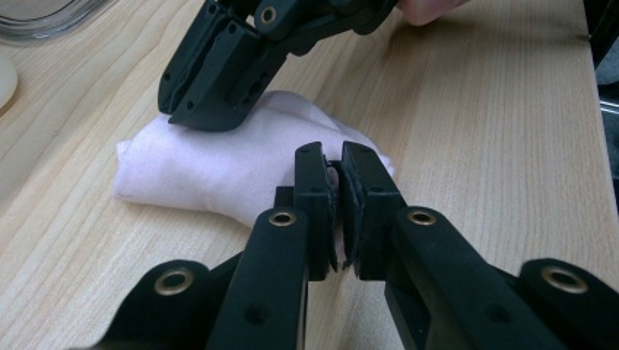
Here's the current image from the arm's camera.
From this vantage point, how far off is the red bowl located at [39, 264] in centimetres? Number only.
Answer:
no red bowl in view
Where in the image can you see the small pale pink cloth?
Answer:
[219, 164]
